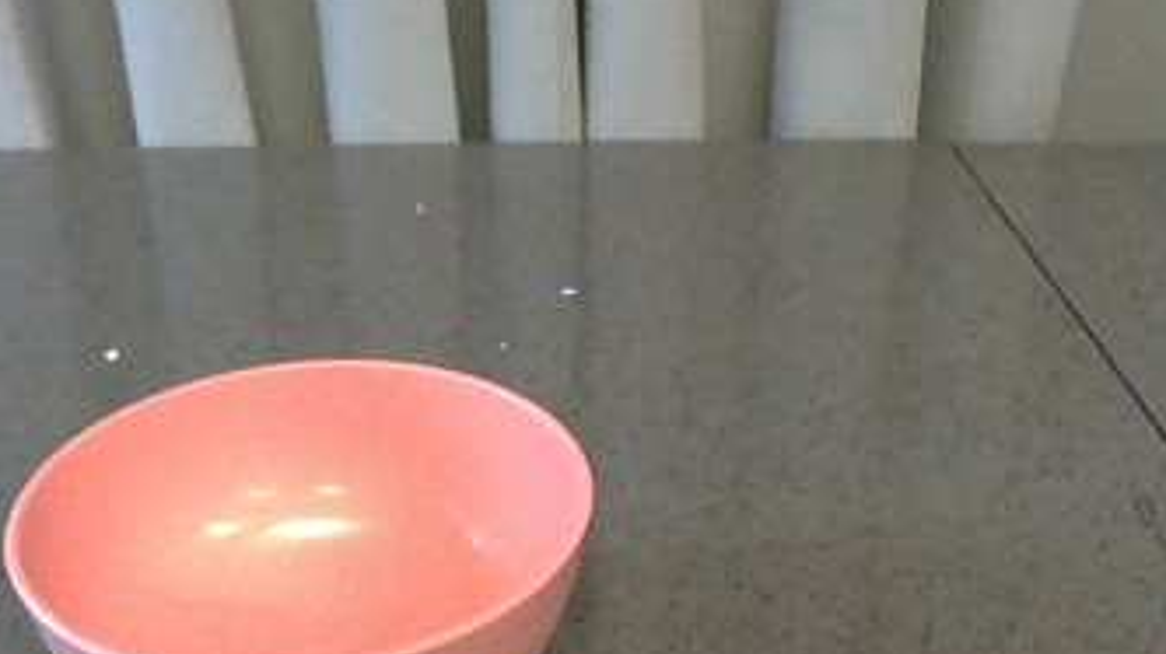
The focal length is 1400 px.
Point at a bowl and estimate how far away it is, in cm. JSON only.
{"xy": [292, 568], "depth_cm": 38.6}
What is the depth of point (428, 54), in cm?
71.3
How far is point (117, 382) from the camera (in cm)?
50.1
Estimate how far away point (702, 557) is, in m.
0.401
